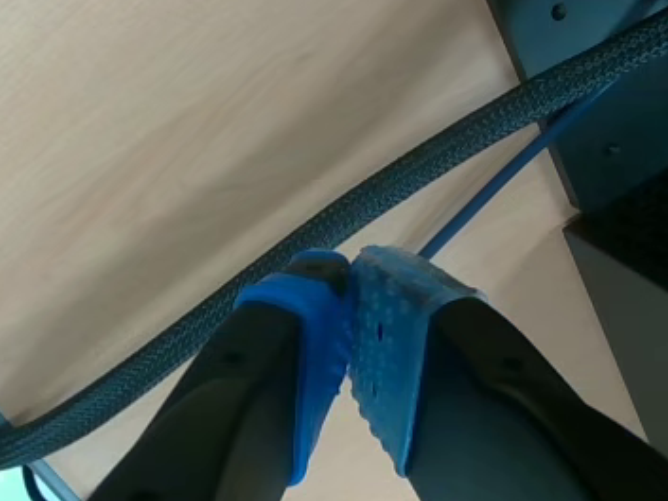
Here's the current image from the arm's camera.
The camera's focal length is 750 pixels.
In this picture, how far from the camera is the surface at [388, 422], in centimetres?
Approximately 12.0 centimetres.
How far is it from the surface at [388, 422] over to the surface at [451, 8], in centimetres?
Approximately 19.2 centimetres.
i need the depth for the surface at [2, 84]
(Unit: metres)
Approximately 0.239 metres.
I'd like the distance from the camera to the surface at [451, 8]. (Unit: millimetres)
Approximately 270 millimetres.
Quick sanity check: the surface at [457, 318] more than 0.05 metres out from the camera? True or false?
True.
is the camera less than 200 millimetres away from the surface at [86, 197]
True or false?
False.
